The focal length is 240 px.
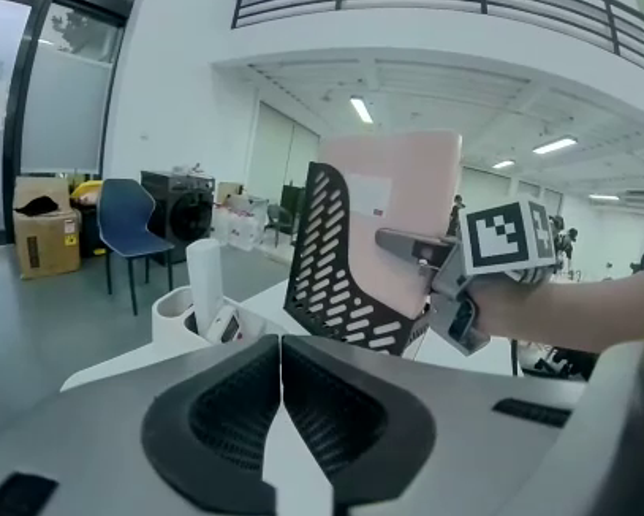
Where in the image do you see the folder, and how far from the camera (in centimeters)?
[404,195], 30.8 centimeters

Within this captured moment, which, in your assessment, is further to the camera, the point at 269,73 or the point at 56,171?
the point at 269,73

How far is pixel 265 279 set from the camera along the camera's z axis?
243.1 centimetres

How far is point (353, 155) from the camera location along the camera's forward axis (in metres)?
0.353

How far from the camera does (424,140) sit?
0.929ft

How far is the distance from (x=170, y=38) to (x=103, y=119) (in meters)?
1.231

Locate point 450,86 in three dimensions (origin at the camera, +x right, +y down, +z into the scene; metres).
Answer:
(1.814, -2.181, 2.587)

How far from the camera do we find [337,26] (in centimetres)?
178.4

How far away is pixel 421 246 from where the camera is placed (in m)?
0.262

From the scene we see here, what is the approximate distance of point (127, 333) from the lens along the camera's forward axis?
1.146 meters

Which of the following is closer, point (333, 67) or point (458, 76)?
point (458, 76)

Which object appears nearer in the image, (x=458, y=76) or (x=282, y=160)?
(x=458, y=76)

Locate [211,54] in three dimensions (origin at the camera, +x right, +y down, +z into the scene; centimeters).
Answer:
(-138.6, -268.8, 224.2)

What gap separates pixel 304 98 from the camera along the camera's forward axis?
4233mm

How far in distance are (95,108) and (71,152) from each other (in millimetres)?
551

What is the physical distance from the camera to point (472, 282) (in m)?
0.223

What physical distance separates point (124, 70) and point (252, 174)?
2851mm

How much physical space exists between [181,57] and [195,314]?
327.9cm
